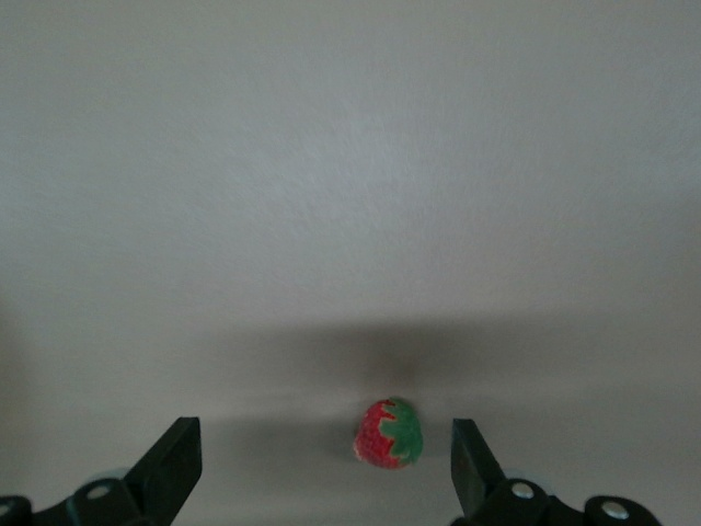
> Relative to the TCP, is the strawberry off to the right?
yes
> how far forward must the claw go to be level with the strawberry
Depth-wise, along the approach, the strawberry lies in front of the fingers by 2.3 centimeters.
> Gripper-frame vertical error to the strawberry?
In the eye-in-hand camera, the up/down gap between the gripper's aim and the strawberry is 1.8 centimeters down.
